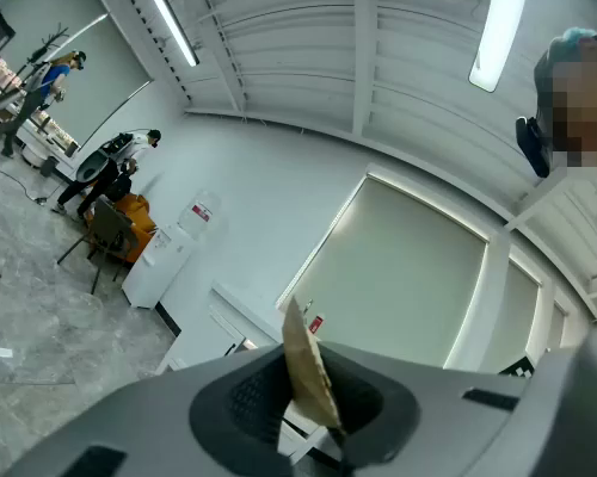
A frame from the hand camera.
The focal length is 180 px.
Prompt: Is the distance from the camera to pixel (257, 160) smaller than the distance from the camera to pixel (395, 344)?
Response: No.

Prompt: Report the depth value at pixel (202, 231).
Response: I'd estimate 1.78 m.

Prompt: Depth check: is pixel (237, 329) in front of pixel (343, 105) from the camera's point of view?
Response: Yes.

